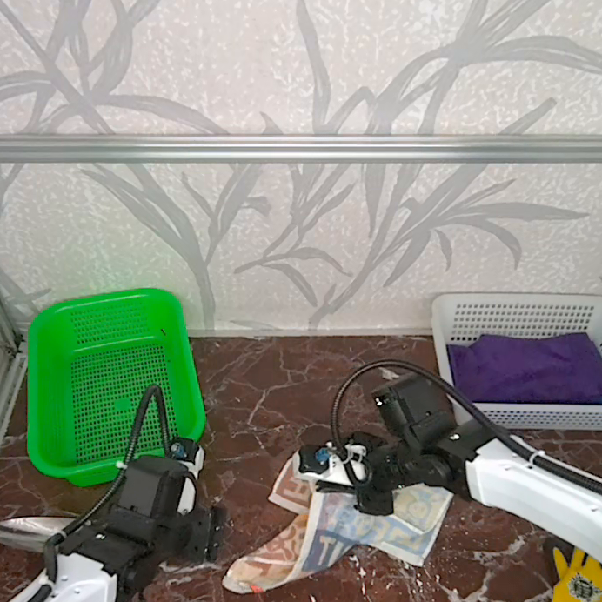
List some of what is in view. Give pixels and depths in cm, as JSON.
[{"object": "purple towel", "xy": [562, 365], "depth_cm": 115.2}]
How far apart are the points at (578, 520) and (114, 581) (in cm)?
41.5
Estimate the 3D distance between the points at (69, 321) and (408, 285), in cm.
63.3
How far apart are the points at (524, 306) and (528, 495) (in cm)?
66.3
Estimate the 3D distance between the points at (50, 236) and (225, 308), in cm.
33.6
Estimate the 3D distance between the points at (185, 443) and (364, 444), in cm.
22.6
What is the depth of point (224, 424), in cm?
110.5
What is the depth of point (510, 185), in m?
1.049
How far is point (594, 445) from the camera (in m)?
1.083
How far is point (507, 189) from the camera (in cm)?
105.7
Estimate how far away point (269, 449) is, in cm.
107.6
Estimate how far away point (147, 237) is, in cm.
111.7
